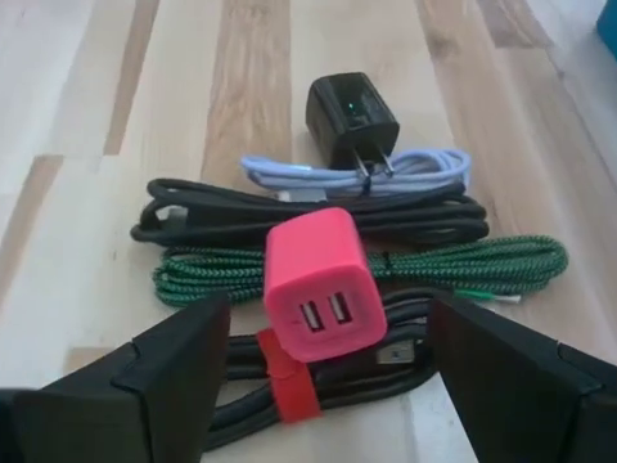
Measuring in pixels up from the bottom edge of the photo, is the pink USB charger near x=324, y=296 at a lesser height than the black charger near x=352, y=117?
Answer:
Yes
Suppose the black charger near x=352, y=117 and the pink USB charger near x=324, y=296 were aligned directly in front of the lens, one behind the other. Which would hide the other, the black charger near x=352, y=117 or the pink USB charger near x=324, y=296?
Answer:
The pink USB charger
